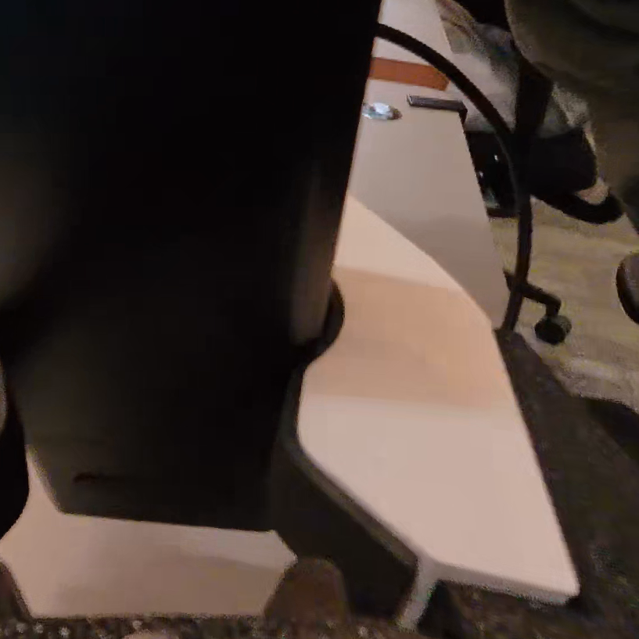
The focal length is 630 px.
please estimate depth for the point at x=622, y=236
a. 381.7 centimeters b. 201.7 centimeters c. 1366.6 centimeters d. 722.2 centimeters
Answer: b. 201.7 centimeters
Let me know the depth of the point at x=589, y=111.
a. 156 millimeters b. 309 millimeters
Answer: b. 309 millimeters
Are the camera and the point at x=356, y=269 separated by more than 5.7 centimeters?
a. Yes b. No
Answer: a. Yes
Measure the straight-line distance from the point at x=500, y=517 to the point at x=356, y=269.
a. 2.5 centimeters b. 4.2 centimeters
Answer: b. 4.2 centimeters
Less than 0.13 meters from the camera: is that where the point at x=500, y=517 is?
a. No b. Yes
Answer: b. Yes
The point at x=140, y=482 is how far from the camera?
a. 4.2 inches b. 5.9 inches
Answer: a. 4.2 inches
